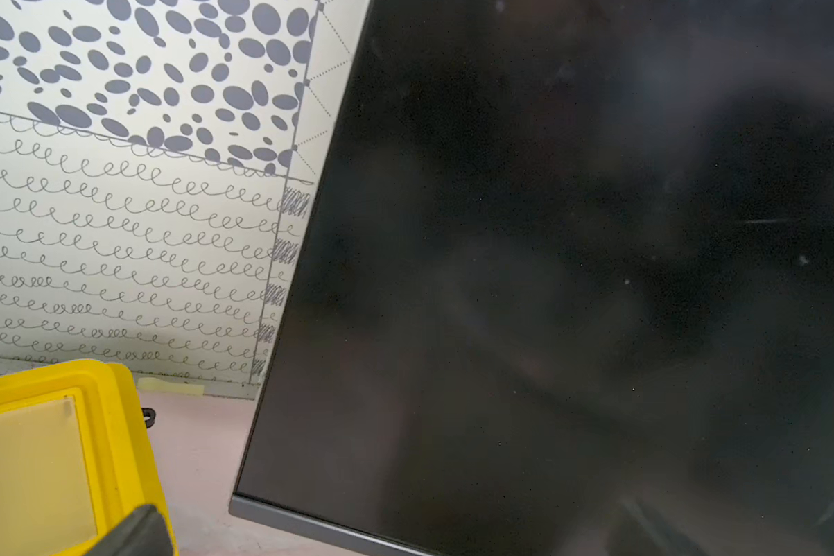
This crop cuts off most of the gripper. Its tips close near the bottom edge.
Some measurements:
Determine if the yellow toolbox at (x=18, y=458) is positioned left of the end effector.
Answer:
yes
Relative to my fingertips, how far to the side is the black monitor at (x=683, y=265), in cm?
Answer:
right: 11.1 cm
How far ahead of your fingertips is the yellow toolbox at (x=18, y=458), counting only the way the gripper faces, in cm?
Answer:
about 13.0 cm
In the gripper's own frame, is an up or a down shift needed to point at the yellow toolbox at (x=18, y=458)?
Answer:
down
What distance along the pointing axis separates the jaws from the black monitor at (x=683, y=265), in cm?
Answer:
about 9.6 cm
